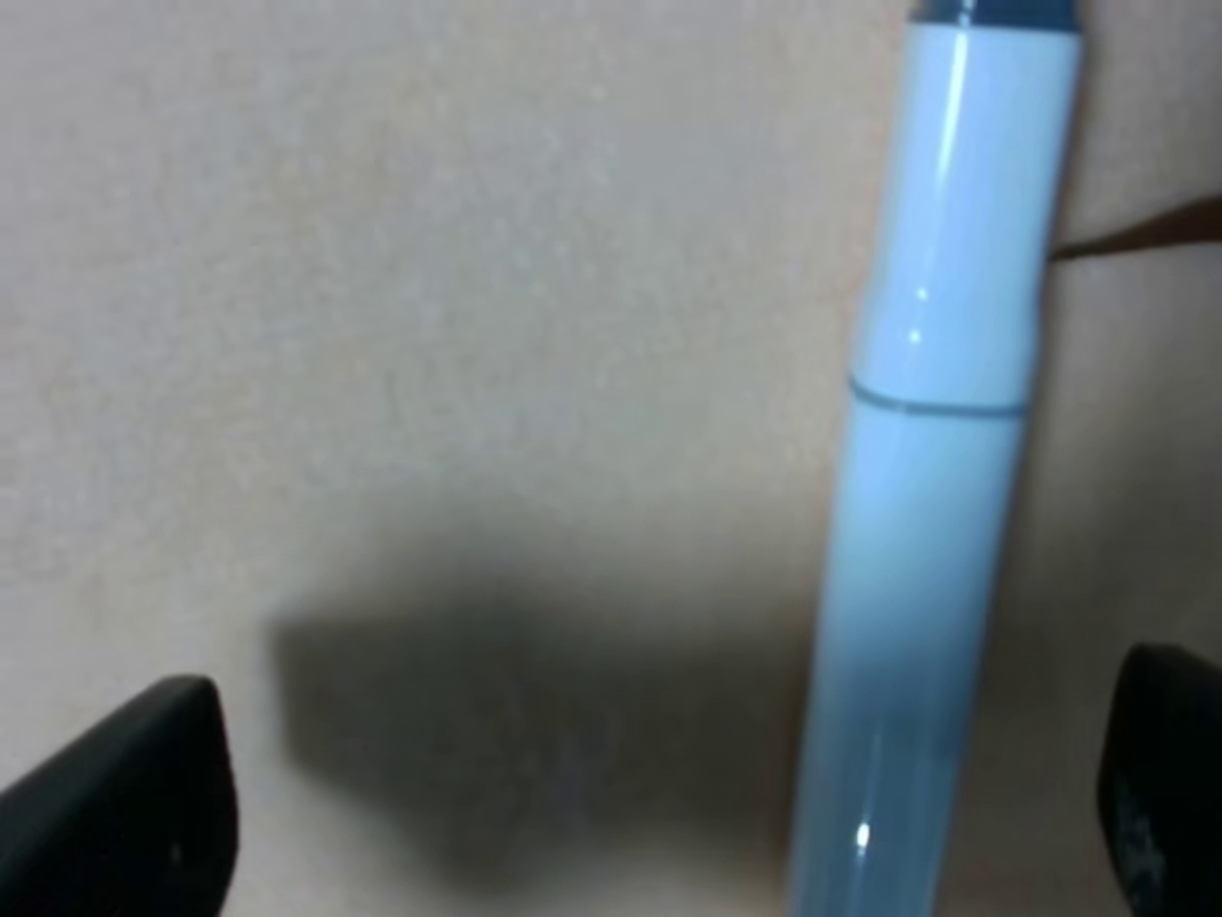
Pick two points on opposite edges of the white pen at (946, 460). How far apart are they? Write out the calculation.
True size: about 1.6 cm
Edge pixels: (846, 444), (1014, 472)
Size in pixels = sqrt((1014 - 846)^2 + (472 - 444)^2) = 170 px
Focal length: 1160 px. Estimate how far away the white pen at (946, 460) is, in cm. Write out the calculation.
Distance from the camera = focal length * true size / size in pixels = 1160 * 1.6 / 170 = 10.9 cm
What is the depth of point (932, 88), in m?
0.10
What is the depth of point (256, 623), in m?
0.14
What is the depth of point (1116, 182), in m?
0.11
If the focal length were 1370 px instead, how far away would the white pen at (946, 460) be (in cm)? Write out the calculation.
Distance from the camera = focal length * true size / size in pixels = 1370 * 1.6 / 170 = 12.9 cm
